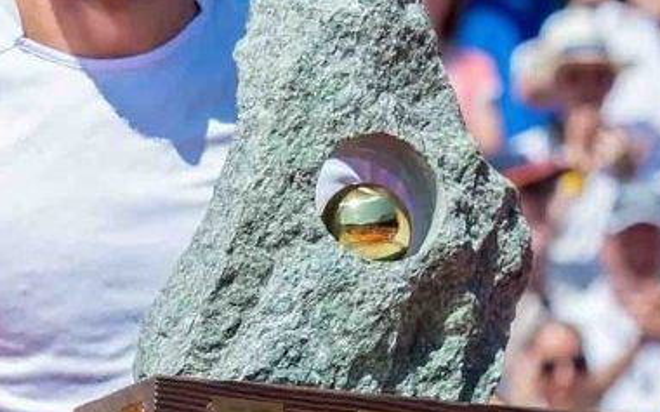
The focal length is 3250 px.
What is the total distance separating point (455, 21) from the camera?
11898 mm

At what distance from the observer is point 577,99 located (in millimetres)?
10947

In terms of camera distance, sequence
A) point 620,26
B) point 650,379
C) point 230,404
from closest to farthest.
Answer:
1. point 230,404
2. point 650,379
3. point 620,26

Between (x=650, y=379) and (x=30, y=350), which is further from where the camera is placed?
(x=650, y=379)

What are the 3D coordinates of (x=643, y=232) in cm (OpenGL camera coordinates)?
(94, -8, -985)

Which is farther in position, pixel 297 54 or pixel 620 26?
pixel 620 26

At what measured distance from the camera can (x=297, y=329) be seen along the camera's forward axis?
4.01 m

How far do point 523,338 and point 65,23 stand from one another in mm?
5291

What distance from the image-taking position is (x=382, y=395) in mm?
3923

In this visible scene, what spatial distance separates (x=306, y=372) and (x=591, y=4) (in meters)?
7.78

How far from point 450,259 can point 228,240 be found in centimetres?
28

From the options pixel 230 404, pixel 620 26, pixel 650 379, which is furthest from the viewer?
pixel 620 26

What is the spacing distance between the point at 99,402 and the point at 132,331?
34 centimetres

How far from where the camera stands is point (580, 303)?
9875mm

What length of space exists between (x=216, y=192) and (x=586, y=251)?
6.25 m

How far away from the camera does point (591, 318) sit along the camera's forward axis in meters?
9.78

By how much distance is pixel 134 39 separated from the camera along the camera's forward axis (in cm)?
441

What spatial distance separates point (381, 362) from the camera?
4051mm

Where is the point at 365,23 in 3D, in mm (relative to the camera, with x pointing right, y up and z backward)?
(46, 234, -4178)

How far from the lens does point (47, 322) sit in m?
4.28

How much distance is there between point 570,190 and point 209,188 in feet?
20.7

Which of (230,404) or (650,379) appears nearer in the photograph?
(230,404)

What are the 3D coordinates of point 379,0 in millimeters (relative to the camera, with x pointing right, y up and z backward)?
(64, 264, -4194)
